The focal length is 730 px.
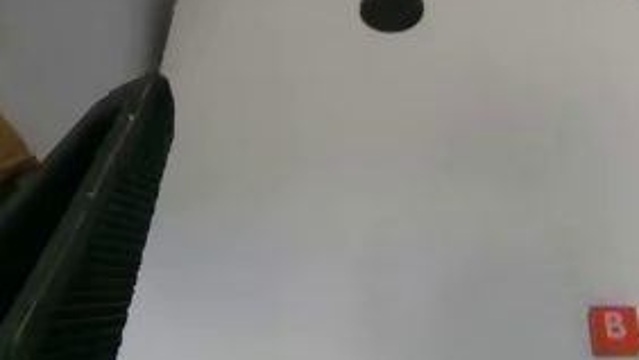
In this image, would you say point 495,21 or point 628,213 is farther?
point 495,21

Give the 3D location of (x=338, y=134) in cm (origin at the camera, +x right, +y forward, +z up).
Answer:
(1.7, 59.0, 3.7)

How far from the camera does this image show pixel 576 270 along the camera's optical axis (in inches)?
20.07

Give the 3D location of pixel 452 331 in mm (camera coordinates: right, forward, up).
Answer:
(91, 498, -102)

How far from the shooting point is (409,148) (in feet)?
1.887

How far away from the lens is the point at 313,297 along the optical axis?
522mm

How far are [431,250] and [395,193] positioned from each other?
54mm

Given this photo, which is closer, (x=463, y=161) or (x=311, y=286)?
(x=311, y=286)

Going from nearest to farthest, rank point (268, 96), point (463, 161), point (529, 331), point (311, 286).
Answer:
point (529, 331), point (311, 286), point (463, 161), point (268, 96)

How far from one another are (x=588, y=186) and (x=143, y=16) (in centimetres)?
40.0

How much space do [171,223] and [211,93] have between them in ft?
0.400

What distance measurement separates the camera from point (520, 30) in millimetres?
624

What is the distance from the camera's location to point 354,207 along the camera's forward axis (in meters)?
0.555

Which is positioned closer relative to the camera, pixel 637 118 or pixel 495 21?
pixel 637 118

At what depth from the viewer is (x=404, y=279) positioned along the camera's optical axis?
0.521m

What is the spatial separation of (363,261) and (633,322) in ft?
0.616

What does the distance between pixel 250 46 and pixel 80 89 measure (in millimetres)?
174

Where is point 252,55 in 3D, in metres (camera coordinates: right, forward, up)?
(-0.057, 0.640, 0.109)

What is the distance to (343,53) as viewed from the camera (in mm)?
631

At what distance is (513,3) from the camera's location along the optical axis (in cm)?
64.0

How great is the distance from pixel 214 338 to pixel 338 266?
98 millimetres

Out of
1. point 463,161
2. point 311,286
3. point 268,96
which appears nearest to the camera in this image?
point 311,286

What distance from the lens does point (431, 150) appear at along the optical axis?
1.880ft
